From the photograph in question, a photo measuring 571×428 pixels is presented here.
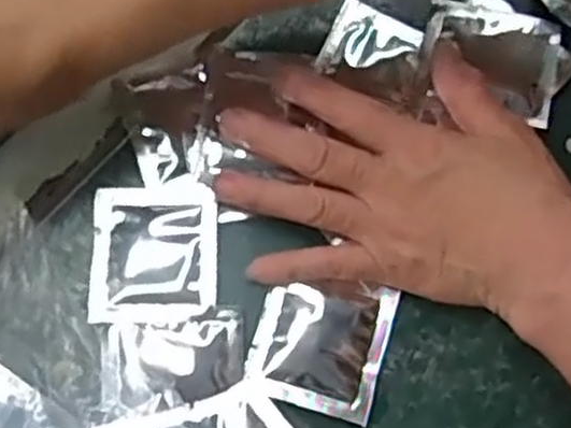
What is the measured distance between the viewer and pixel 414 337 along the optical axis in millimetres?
395

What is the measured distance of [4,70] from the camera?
1.093ft

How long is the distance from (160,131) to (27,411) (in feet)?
0.515

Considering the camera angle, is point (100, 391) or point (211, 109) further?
point (211, 109)

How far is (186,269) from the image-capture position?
0.398 m

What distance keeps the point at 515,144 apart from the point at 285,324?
0.454ft

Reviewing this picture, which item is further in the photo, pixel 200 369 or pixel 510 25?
pixel 510 25

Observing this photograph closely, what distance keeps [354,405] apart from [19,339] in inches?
6.51

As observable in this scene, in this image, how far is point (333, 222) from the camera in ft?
1.279

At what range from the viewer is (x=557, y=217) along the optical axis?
35.7 centimetres

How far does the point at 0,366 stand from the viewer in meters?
0.376

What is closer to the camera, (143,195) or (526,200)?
(526,200)

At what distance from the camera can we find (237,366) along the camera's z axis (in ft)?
1.261

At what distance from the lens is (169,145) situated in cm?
41.8

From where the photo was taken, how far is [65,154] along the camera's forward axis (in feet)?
1.380

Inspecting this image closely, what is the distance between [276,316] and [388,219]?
73 millimetres

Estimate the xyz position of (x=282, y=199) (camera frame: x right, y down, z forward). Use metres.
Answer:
(-0.002, -0.007, 0.395)

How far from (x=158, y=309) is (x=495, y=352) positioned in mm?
168

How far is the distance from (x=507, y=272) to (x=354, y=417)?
98 millimetres

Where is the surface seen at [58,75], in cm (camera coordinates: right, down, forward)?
(-9.8, -5.9, 34.6)

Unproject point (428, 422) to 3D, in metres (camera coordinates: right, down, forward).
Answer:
(0.069, 0.101, 0.383)
